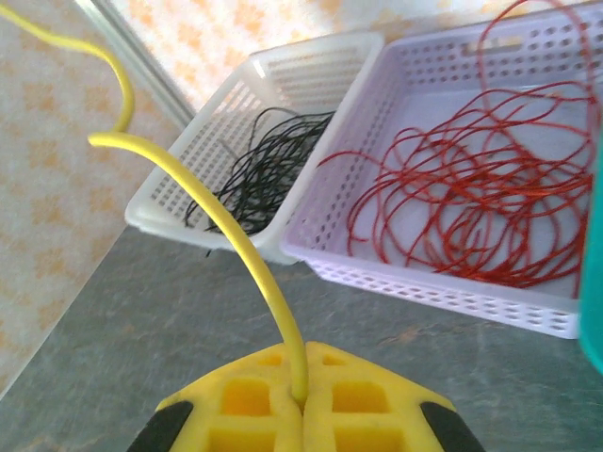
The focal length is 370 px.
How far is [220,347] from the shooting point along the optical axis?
41.9cm

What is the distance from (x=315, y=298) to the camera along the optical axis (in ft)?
1.324

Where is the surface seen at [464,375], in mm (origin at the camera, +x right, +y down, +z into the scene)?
(129, 124, 298)

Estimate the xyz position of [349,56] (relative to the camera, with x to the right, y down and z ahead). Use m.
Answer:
(0.061, -0.235, 0.515)

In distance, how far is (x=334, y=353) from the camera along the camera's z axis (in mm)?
83

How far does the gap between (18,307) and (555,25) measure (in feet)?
2.818

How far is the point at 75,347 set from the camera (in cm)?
52.9

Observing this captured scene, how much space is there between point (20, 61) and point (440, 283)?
70.8 cm

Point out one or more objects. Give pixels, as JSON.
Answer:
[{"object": "yellow cable", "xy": [240, 240]}]

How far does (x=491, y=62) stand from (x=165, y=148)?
25.51 inches

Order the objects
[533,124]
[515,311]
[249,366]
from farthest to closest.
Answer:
[533,124] → [515,311] → [249,366]

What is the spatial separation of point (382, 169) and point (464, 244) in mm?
132

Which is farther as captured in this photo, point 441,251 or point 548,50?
point 548,50

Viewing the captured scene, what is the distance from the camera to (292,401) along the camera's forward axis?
6.4 cm

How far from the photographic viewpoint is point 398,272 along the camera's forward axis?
28.6cm

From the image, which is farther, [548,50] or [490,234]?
[548,50]

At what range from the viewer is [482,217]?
1.212 feet

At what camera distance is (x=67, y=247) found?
66.7 centimetres
